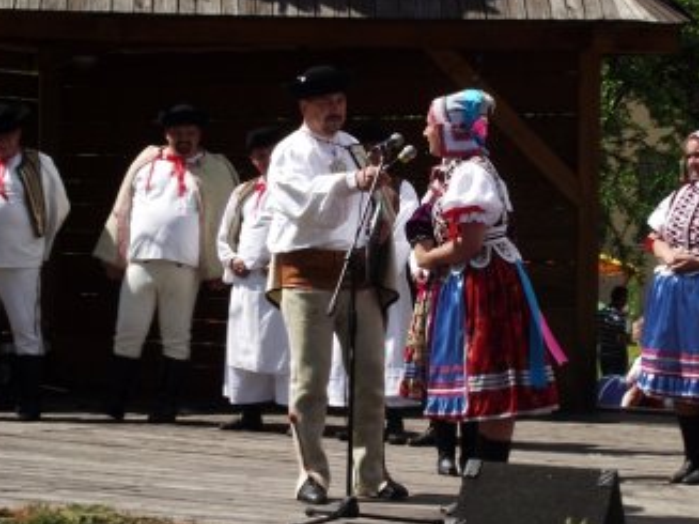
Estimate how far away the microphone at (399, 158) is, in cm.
808.6
